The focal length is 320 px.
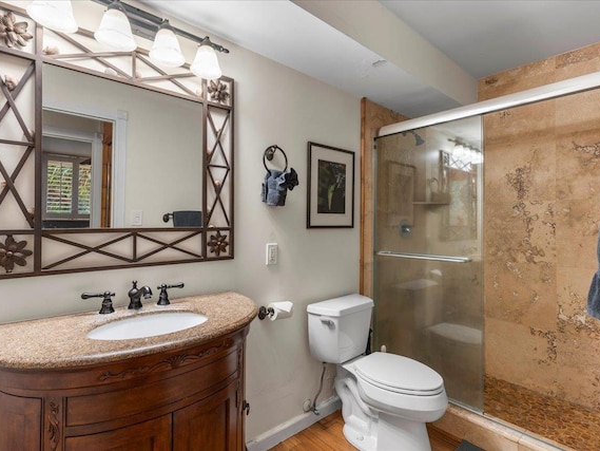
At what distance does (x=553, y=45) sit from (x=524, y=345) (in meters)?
2.07

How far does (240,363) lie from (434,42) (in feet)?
7.22

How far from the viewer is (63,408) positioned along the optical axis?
2.88ft

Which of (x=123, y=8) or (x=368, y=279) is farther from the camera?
(x=368, y=279)

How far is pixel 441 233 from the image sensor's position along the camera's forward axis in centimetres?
214

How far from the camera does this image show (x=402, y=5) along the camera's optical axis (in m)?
1.69

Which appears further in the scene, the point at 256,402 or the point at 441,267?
the point at 441,267

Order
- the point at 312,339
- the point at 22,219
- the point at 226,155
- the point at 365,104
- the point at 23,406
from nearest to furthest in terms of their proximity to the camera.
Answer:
the point at 23,406
the point at 22,219
the point at 226,155
the point at 312,339
the point at 365,104

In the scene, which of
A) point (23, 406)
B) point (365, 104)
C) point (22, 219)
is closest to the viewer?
point (23, 406)

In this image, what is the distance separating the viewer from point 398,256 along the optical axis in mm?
2327

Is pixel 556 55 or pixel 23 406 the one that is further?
pixel 556 55

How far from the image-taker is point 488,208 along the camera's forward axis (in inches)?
96.4

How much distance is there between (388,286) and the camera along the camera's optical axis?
2376mm

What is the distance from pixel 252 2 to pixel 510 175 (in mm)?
2118

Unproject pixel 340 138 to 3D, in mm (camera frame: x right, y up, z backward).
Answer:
(284, 607, -2216)

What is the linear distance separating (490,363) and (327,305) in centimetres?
151

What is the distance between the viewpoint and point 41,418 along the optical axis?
88 centimetres

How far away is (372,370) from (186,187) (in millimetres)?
1377

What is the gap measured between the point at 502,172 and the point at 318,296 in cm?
170

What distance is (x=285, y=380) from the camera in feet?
6.32

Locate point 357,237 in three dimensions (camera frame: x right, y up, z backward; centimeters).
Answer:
(44, -9, -236)

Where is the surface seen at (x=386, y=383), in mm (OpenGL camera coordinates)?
(445, -810, -1608)

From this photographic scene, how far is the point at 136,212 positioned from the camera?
1.40m
